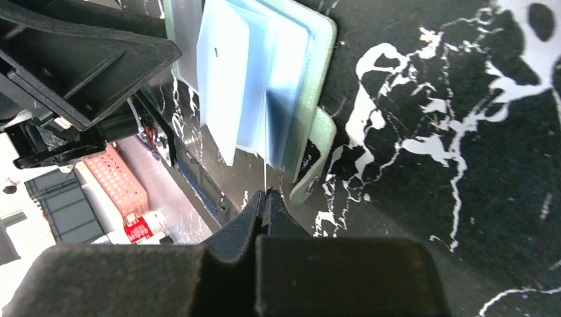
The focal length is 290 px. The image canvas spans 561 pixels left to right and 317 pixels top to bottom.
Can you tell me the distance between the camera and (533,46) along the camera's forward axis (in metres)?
0.077

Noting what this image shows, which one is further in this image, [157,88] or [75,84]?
[157,88]

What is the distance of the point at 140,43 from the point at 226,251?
0.175 m

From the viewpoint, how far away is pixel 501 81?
0.085 meters

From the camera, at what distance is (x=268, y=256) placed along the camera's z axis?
0.114 feet

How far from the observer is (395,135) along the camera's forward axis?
0.120 metres

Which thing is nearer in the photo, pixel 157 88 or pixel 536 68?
pixel 536 68

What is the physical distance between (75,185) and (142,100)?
251.5 cm

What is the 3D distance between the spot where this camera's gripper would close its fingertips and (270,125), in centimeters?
4.6

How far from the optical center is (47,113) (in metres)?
0.186

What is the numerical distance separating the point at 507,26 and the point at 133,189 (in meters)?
0.814

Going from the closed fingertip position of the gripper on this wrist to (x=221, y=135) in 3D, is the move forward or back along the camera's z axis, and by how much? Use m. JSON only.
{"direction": "forward", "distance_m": 0.029}

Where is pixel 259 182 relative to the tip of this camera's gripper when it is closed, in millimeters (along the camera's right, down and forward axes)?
(-9, -1, 81)

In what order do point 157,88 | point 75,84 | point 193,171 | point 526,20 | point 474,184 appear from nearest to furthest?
point 526,20, point 474,184, point 75,84, point 157,88, point 193,171

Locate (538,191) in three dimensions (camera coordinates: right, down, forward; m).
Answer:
(0.081, 0.010, 0.089)

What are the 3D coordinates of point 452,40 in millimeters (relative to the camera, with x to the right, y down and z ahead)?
(55, -39, 91)

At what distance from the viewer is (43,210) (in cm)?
222.7

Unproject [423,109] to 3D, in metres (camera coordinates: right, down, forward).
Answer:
(0.053, -0.020, 0.107)

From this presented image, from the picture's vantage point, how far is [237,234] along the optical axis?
3.31 inches

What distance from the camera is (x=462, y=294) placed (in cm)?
12.6

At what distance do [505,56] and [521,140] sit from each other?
0.086ft

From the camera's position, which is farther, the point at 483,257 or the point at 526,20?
the point at 483,257

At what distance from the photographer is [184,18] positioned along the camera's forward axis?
200 millimetres

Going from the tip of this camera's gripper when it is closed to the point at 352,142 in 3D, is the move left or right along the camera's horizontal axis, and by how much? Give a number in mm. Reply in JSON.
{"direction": "right", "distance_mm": 43}

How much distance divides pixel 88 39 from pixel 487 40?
0.207 m

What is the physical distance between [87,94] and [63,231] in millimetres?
2590

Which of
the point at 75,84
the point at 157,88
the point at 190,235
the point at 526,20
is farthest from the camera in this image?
the point at 190,235
